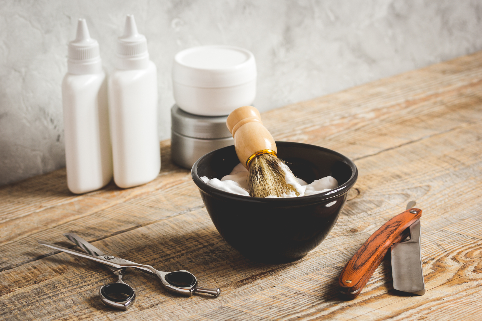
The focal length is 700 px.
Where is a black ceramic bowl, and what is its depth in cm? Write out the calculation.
Location: (276, 215)
Endpoints: (208, 212), (347, 193)
Size in the image = √((347 - 208)² + (212 - 193)²) = 140 px
True size ≈ 10.6 cm
Depth = focal length · true size / size in the image = 700 · 10.6 / 140 = 53.0 cm
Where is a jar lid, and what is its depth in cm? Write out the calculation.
Location: (214, 66)
Endpoints: (172, 67), (255, 65)
Size in the image = √((255 - 172)² + (67 - 65)²) = 83 px
True size ≈ 8.3 cm
Depth = focal length · true size / size in the image = 700 · 8.3 / 83 = 70.0 cm
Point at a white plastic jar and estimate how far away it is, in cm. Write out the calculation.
Location: (214, 80)
Endpoints: (172, 83), (255, 75)
Size in the image = √((255 - 172)² + (83 - 75)²) = 83 px
True size ≈ 8.4 cm
Depth = focal length · true size / size in the image = 700 · 8.4 / 83 = 70.8 cm
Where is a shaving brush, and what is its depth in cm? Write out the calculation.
Location: (258, 154)
Endpoints: (238, 107), (276, 195)
Size in the image = √((276 - 238)² + (195 - 107)²) = 96 px
True size ≈ 7.7 cm
Depth = focal length · true size / size in the image = 700 · 7.7 / 96 = 56.1 cm
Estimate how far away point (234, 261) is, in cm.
56.7
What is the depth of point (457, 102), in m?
0.89
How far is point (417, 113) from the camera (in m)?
0.87
